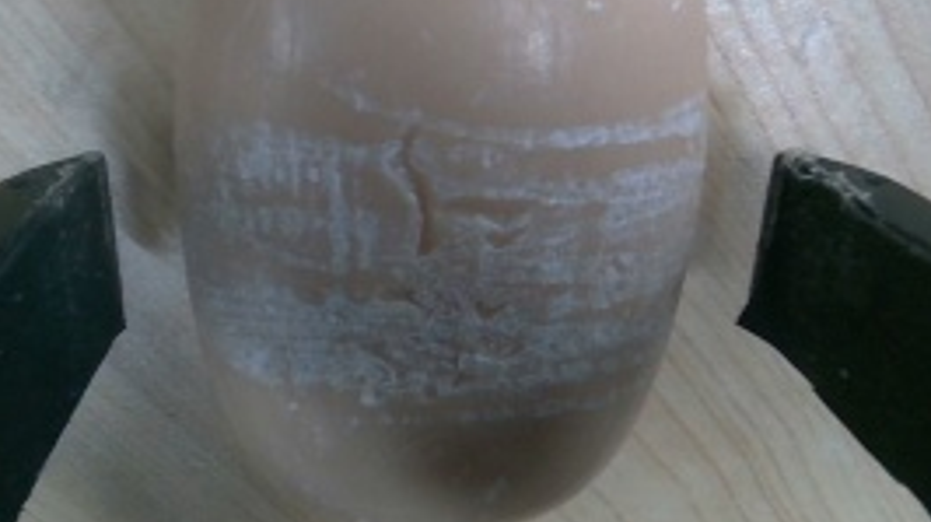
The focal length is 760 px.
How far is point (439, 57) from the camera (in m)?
0.061
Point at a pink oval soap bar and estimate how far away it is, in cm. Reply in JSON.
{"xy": [439, 113], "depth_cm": 6.2}
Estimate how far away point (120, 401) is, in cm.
11.8
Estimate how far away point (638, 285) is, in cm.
7.0
